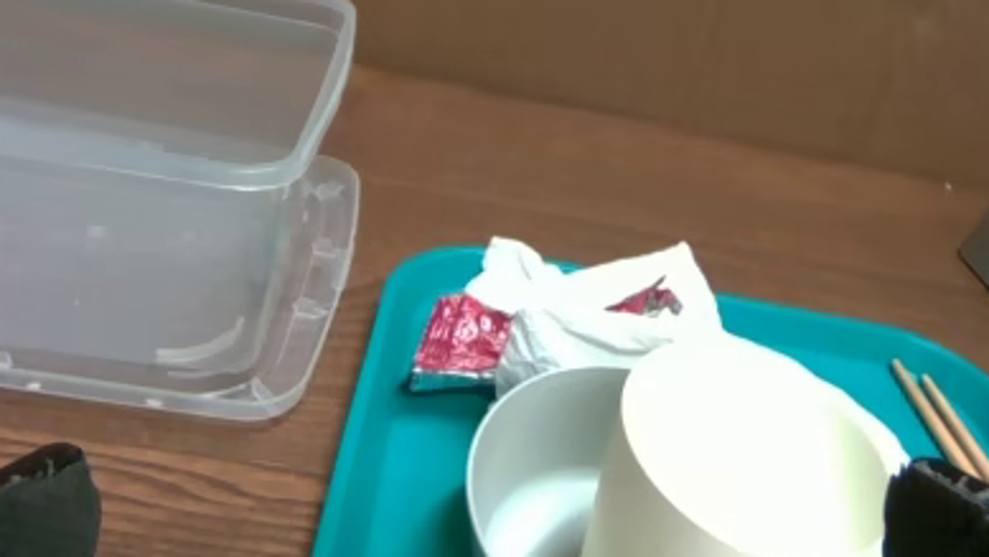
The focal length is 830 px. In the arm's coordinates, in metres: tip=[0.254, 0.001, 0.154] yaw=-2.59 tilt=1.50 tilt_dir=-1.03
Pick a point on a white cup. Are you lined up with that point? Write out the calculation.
White cup: pixel (743, 476)
Where the gripper would land, going straight down: below the picture
Offset right in the picture ≈ 0.081 m
Offset up in the picture ≈ 0.079 m
Picture right, in the arm's axes = (cos(yaw), sin(yaw)) = (cos(-2.59), sin(-2.59)) = (-0.852, -0.524)
Picture up, in the arm's axes = (-sin(yaw), cos(yaw)) = (0.524, -0.852)
Move = offset right * picture right + offset up * picture up = 0.081 * (-0.852, -0.524) + 0.079 * (0.524, -0.852) = (-0.028, -0.110) m
New position = tip + move = (0.254, 0.001) + (-0.028, -0.110) = (0.226, -0.109) m
Length of the move = sqrt((-0.028)^2 + (-0.110)^2) = 0.114 m
Lined up (within 0.02 m)? 0.114 >= 0.02, so no
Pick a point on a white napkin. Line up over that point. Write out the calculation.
White napkin: pixel (570, 334)
Where the gripper would land, going straight down: below the picture
Offset right in the picture ≈ 0.061 m
Offset up in the picture ≈ 0.198 m
Picture right, in the arm's axes = (cos(yaw), sin(yaw)) = (cos(-2.59), sin(-2.59)) = (-0.852, -0.524)
Picture up, in the arm's axes = (-sin(yaw), cos(yaw)) = (0.524, -0.852)
Move = offset right * picture right + offset up * picture up = 0.061 * (-0.852, -0.524) + 0.198 * (0.524, -0.852) = (0.052, -0.201) m
New position = tip + move = (0.254, 0.001) + (0.052, -0.201) = (0.306, -0.200) m
Length of the move = sqrt(0.052^2 + (-0.201)^2) = 0.208 m
Lined up already (within 0.02 m)? 0.208 >= 0.02, so no
